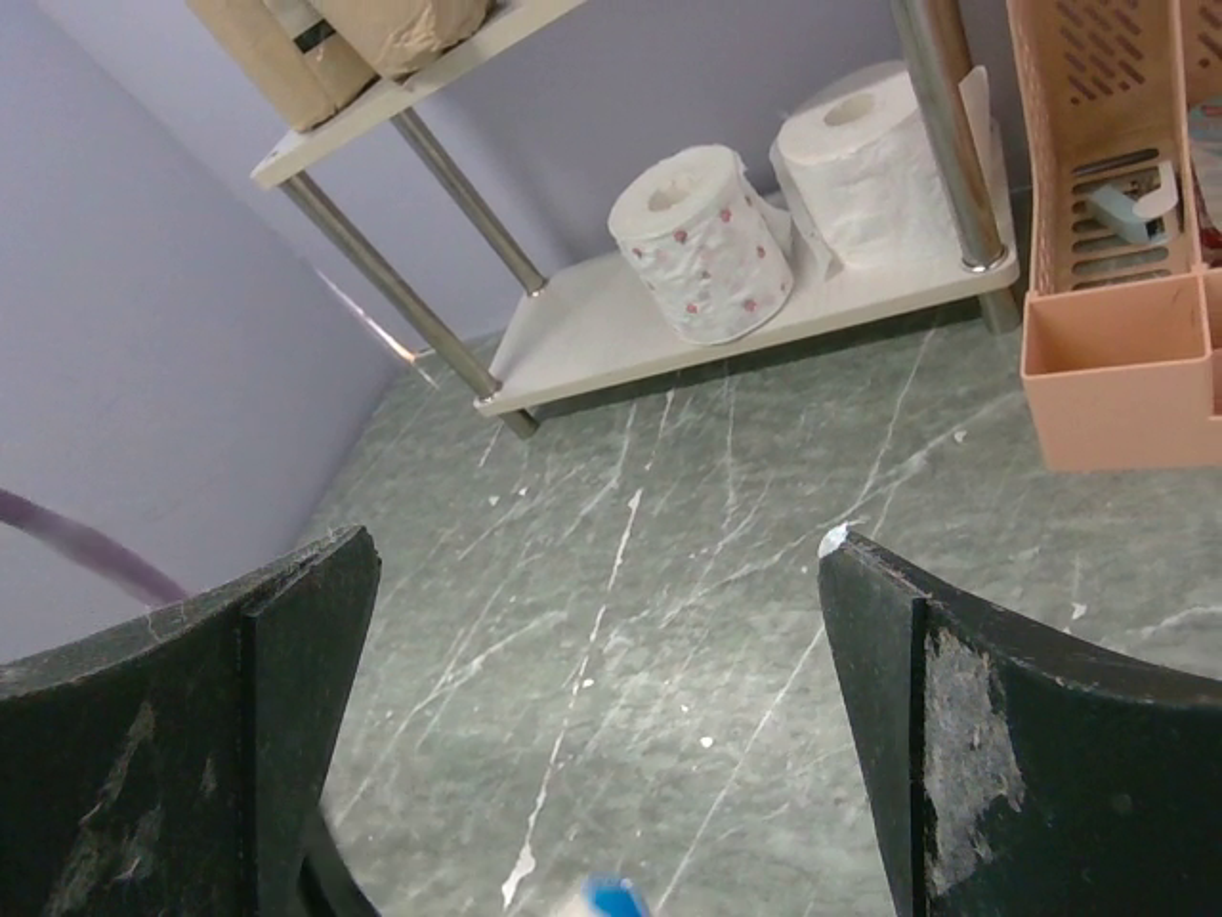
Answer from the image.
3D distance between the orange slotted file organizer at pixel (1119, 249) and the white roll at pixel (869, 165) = 0.200 m
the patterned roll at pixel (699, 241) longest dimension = 0.153 m
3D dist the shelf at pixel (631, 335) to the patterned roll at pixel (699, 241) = 0.165 m
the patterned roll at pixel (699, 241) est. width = 0.104 m
